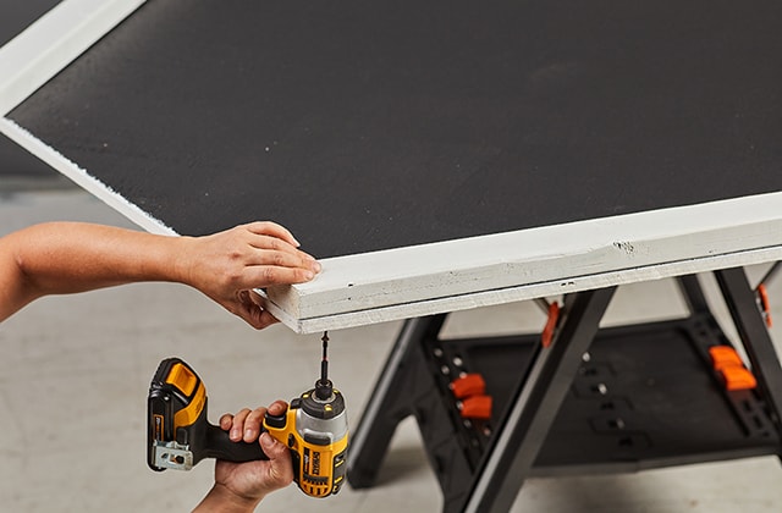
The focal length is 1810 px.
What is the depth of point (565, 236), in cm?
181.4
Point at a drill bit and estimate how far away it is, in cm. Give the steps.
Pixel: (324, 373)
Endpoints: (323, 400), (325, 331)
Apparent size = sqrt((325 - 323)^2 + (400 - 331)^2) = 69 px
Physical size: about 7.2 cm
Depth = focal length * physical size / apparent size = 1810 * 7.2 / 69 = 188.9 cm
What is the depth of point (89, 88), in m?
2.113
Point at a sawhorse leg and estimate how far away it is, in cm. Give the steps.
Pixel: (389, 401)
Endpoints: (353, 486), (424, 318)
Apparent size = sqrt((424 - 353)^2 + (486 - 318)^2) = 182 px
Physical size: about 27.9 cm
Depth = focal length * physical size / apparent size = 1810 * 27.9 / 182 = 277.5 cm
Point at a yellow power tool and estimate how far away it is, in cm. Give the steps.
Pixel: (210, 441)
Endpoints: (149, 414), (347, 443)
Apparent size = sqrt((347 - 149)^2 + (443 - 414)^2) = 200 px
Physical size: about 21.1 cm
Depth = focal length * physical size / apparent size = 1810 * 21.1 / 200 = 191.0 cm
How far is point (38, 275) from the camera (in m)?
2.013
